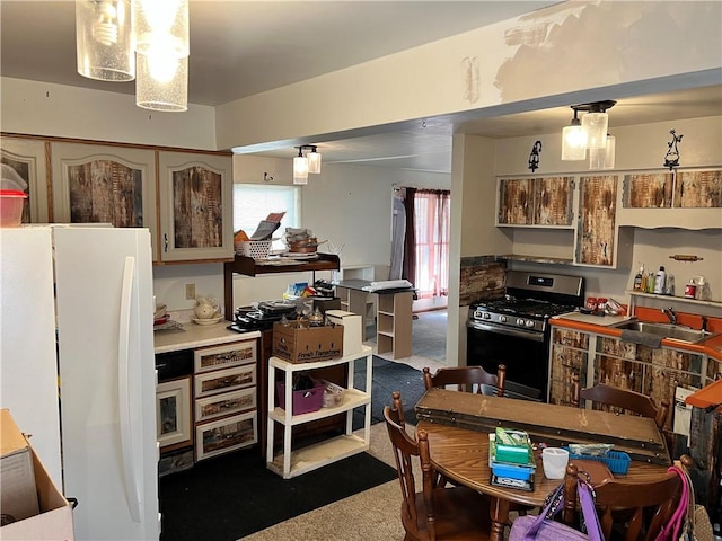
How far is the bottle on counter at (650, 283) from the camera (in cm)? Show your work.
Endpoints: (650, 271), (649, 293)
True size ≈ 17.1 cm
Apparent size = √((650 − 649)² + (293 − 271)²) = 22 px
Focal length ≈ 530 px
Distance = focal length × true size / apparent size = 530 × 17.1 / 22 = 412.0 cm
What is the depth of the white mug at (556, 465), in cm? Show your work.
Endpoints: (555, 447), (555, 480)
True size ≈ 11.5 cm
Apparent size = 480 − 447 = 33 px
Distance = focal length × true size / apparent size = 530 × 11.5 / 33 = 184.7 cm
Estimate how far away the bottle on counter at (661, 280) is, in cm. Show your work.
Endpoints: (662, 265), (659, 294)
True size ≈ 22.2 cm
Apparent size = √((662 − 659)² + (294 − 265)²) = 29 px
Distance = focal length × true size / apparent size = 530 × 22.2 / 29 = 405.7 cm
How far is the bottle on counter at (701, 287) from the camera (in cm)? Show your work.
Endpoints: (701, 275), (703, 300)
True size ≈ 18.2 cm
Apparent size = √((703 − 701)² + (300 − 275)²) = 25 px
Distance = focal length × true size / apparent size = 530 × 18.2 / 25 = 385.8 cm
